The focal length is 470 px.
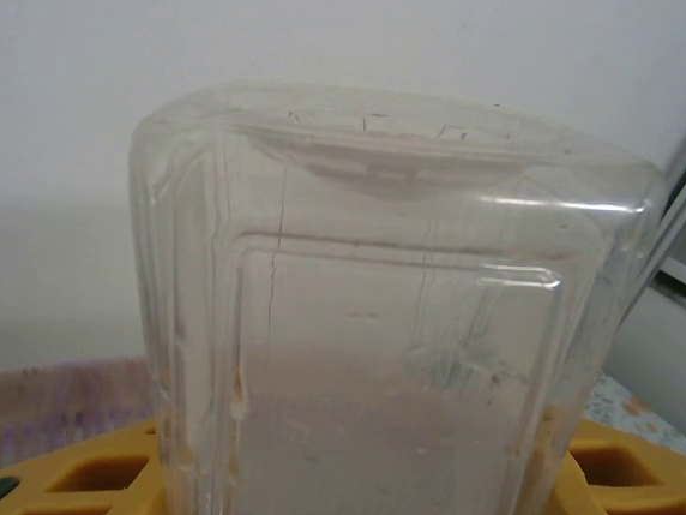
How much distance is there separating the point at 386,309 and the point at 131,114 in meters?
0.329

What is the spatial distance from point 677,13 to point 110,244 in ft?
2.321

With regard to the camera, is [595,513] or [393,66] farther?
[393,66]

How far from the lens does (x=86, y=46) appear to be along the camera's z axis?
29.1 centimetres

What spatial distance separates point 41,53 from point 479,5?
1.177 feet

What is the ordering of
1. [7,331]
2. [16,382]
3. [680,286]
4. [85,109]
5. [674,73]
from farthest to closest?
[680,286]
[674,73]
[7,331]
[85,109]
[16,382]

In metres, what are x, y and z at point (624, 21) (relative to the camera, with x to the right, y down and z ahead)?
(0.328, -0.276, 0.543)

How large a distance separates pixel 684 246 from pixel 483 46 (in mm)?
634

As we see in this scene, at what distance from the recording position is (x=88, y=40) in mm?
290

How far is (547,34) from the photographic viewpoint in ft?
1.606

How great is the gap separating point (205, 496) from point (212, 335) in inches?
0.93

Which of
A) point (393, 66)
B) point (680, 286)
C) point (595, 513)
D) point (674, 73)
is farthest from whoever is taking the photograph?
point (680, 286)

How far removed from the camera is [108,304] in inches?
15.51

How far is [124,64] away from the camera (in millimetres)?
307

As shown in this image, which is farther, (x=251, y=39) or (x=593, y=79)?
(x=593, y=79)

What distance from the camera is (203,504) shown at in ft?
0.201

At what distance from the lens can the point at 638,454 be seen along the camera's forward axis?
6.7 cm

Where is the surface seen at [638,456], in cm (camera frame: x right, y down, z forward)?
(4.2, 2.8, 6.6)

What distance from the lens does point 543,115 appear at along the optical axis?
21.85 inches

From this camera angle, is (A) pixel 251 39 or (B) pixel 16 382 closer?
(B) pixel 16 382

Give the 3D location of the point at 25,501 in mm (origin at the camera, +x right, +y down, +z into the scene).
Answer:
(-40, 31, 59)

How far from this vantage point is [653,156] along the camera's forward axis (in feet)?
2.456

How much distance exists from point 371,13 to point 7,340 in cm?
38.8
